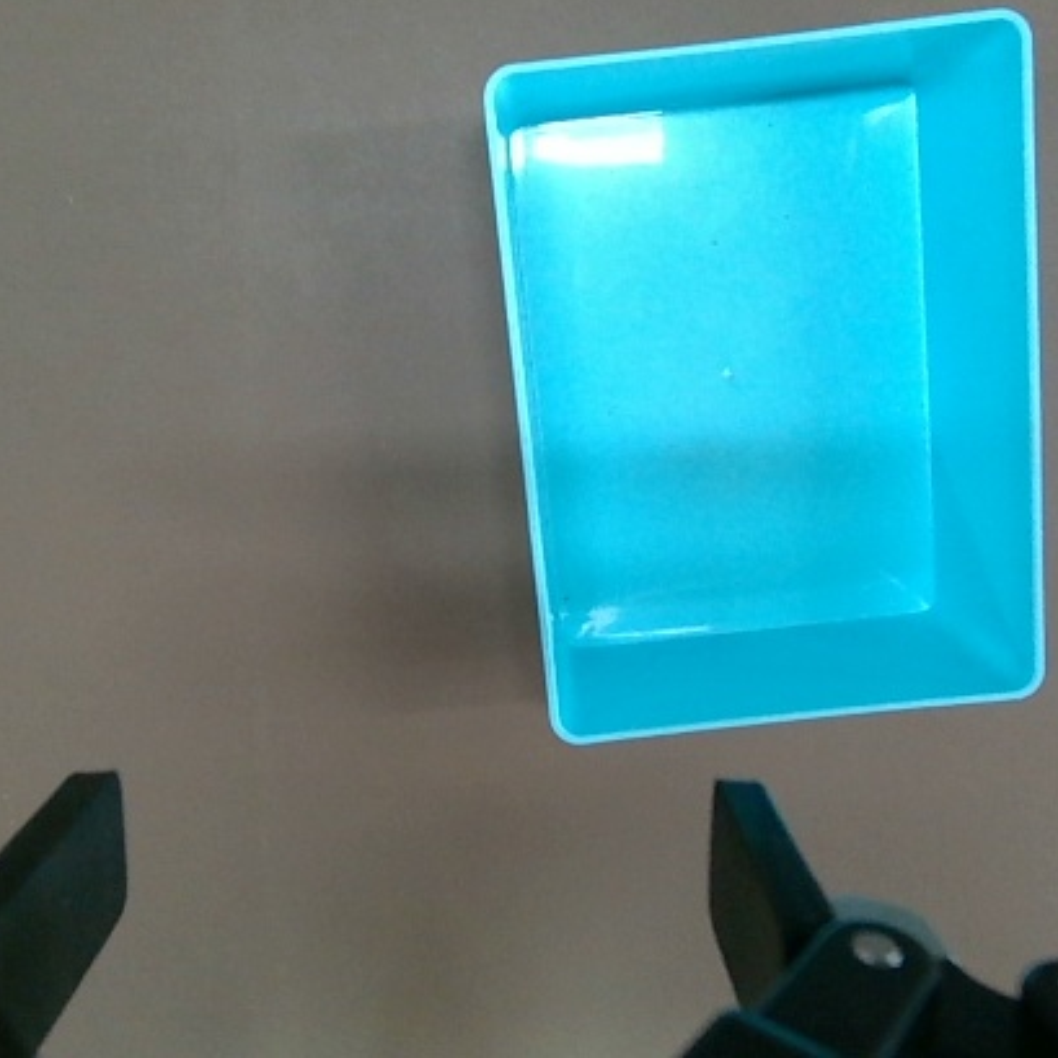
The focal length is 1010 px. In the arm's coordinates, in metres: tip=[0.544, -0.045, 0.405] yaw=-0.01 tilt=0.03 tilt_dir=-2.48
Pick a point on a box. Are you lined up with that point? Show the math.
Box: at (733, 360)
Where the gripper would land: (481, 452)
Error right in the picture: about 0.141 m
Error up in the picture: about 0.048 m
Picture right, in the arm's axes = (cos(yaw), sin(yaw)) = (cos(-0.01), sin(-0.01)) = (1.000, -0.010)
Picture up, in the arm's axes = (-sin(yaw), cos(yaw)) = (0.010, 1.000)
Move = error right * picture right + error up * picture up = 0.141 * (1.000, -0.010) + 0.048 * (0.010, 1.000) = (0.141, 0.047) m
Target = tip + move = (0.544, -0.045) + (0.141, 0.047) = (0.685, 0.002) m
Length of the move = sqrt(0.141^2 + 0.047^2) = 0.149 m
Lined up (within 0.02 m)? 0.149 >= 0.02, so no
